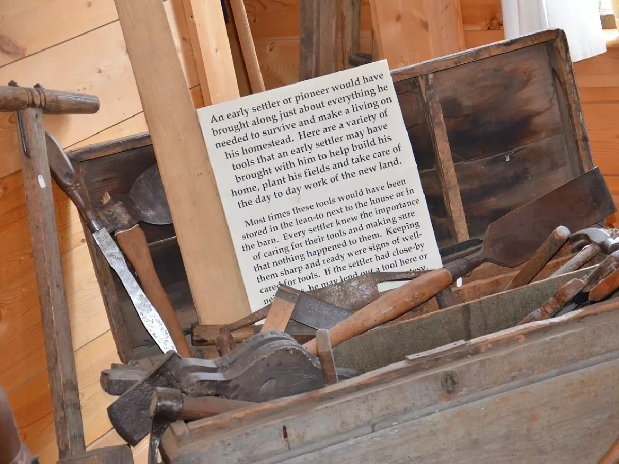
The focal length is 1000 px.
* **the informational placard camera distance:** 1.43 metres
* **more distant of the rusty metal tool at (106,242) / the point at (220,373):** The rusty metal tool at (106,242)
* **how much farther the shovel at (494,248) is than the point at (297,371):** 0.31 metres
